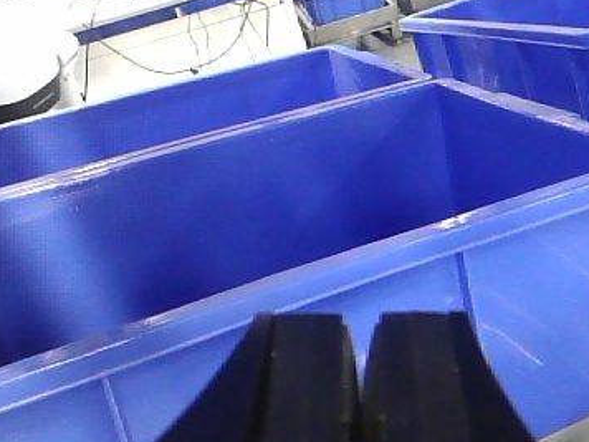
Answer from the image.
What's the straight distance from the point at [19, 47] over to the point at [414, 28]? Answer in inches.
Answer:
36.4
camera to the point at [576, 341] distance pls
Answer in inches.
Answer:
20.2
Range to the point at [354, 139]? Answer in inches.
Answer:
29.1
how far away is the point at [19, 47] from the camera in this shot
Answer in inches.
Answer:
64.8
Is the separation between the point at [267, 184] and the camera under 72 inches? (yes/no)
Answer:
Yes.
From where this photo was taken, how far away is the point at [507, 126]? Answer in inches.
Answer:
24.3
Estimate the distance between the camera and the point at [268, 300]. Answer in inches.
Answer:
16.8
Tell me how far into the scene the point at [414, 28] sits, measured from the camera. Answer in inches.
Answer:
41.9
